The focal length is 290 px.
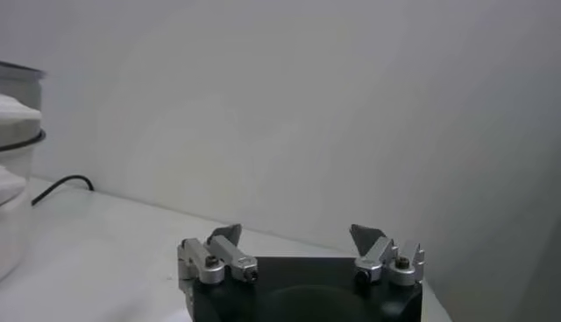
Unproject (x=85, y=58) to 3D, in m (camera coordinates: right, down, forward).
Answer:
(-0.374, -0.196, 0.537)

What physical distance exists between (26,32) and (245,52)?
43.2 cm

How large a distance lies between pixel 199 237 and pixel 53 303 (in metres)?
0.211

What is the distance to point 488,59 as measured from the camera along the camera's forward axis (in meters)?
0.447

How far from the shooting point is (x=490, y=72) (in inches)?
17.73

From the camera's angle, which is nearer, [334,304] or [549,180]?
[334,304]

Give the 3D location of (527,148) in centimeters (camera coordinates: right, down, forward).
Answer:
(39.7, -2.3, 46.3)

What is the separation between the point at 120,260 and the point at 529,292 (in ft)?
2.211

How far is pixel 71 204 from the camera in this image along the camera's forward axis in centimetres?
50.2

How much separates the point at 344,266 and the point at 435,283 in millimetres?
465

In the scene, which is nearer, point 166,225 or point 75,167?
point 166,225

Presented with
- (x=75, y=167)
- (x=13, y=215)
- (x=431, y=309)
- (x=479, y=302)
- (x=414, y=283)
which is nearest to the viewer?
(x=414, y=283)

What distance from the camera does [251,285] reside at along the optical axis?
141 mm

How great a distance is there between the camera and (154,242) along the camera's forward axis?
439 millimetres

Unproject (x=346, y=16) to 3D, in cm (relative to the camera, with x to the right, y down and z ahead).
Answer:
(10.2, -23.7, 46.4)

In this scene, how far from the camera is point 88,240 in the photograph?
0.408 meters

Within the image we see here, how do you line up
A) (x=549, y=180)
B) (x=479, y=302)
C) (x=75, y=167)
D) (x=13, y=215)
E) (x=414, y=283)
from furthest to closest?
1. (x=75, y=167)
2. (x=479, y=302)
3. (x=549, y=180)
4. (x=13, y=215)
5. (x=414, y=283)

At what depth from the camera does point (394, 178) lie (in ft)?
1.633

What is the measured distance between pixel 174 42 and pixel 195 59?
47mm

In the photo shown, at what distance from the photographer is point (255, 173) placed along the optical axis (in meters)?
0.527

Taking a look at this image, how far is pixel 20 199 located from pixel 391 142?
507 millimetres

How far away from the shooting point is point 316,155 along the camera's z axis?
50.7 cm

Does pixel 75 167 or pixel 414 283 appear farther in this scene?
pixel 75 167
